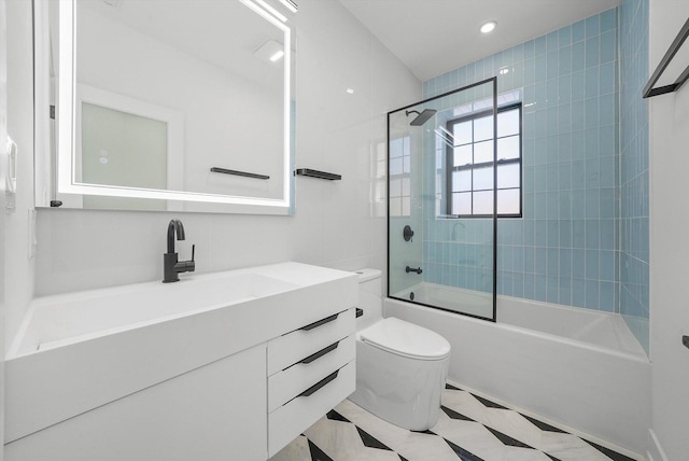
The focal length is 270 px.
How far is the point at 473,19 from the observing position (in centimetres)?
210

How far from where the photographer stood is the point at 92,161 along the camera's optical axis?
99 cm

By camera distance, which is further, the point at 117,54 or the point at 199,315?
the point at 117,54

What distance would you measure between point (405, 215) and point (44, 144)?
7.07ft

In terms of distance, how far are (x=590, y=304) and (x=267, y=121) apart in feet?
8.81

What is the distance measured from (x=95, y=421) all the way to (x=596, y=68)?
3.30m

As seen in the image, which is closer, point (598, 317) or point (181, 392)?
point (181, 392)

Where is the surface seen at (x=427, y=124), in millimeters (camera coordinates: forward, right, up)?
(2277, 696, 885)

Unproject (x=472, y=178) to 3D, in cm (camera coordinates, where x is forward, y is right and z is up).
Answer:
(209, 98, 40)

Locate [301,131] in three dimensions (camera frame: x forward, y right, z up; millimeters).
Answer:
(1669, -260, 603)

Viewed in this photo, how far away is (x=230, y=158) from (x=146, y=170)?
14.7 inches

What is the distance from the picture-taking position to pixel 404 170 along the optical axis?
2373 millimetres

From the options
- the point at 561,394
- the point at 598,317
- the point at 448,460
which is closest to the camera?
the point at 448,460

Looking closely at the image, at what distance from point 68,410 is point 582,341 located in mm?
2187

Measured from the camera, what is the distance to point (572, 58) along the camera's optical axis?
216cm

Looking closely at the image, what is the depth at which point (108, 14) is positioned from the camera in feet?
3.35

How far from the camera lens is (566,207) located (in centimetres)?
221

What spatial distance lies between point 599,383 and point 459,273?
984 mm

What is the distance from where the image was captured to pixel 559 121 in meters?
2.23

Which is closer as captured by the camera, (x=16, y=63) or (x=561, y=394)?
(x=16, y=63)

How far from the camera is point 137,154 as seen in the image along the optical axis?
1089 mm

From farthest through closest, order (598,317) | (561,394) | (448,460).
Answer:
1. (598,317)
2. (561,394)
3. (448,460)

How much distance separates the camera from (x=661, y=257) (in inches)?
45.3
